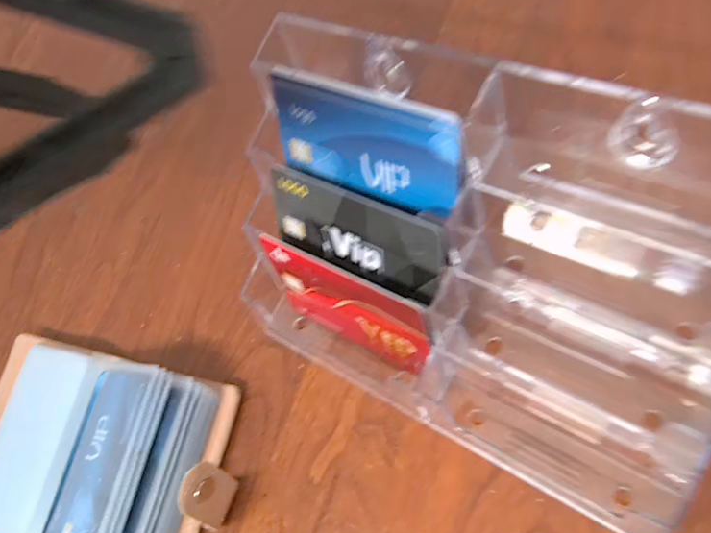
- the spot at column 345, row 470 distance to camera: 0.286 meters
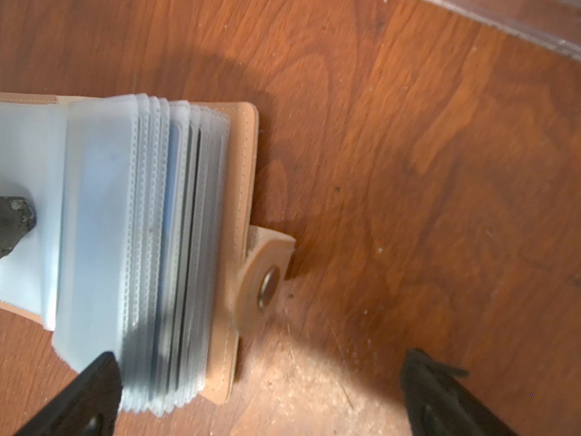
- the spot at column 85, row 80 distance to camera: 0.128 meters
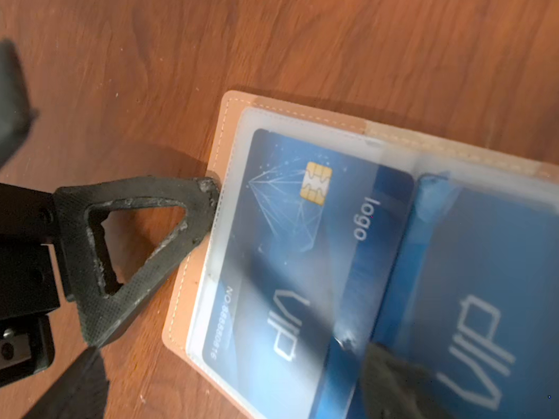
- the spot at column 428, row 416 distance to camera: 0.083 meters
